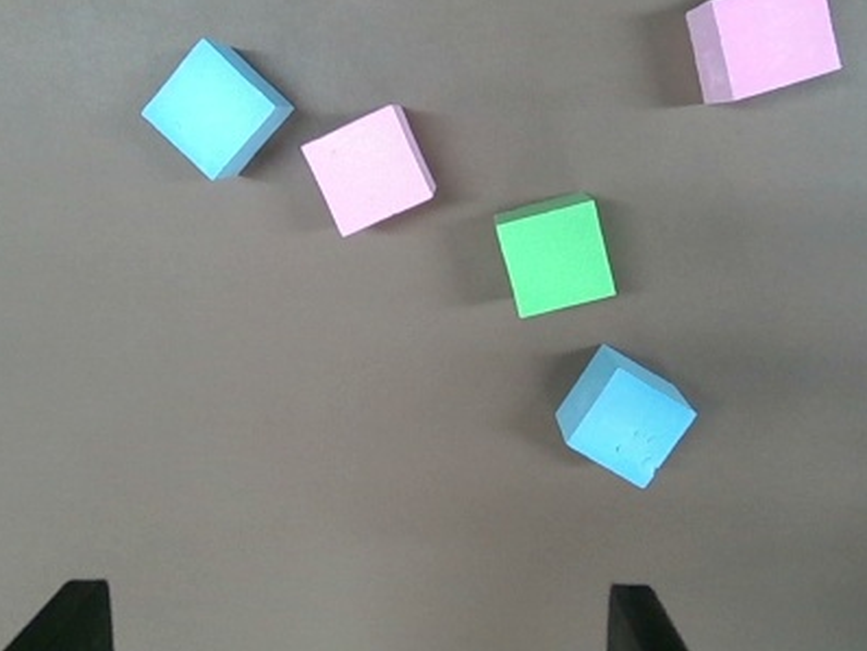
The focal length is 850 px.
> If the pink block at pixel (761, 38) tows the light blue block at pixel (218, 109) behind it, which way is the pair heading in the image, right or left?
Right.
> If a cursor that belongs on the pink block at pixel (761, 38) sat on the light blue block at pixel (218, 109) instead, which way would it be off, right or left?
Left.
